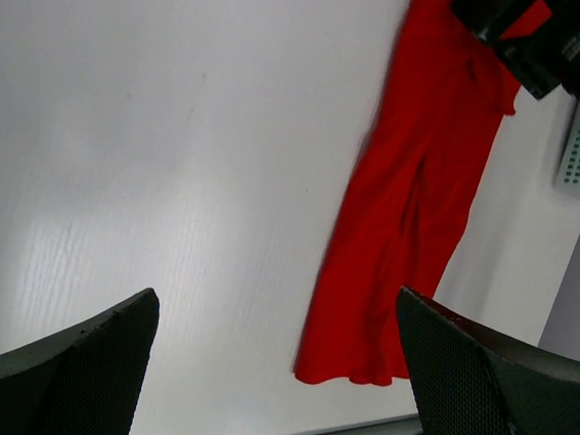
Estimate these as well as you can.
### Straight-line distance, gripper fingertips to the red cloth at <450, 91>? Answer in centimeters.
37.5 centimeters.

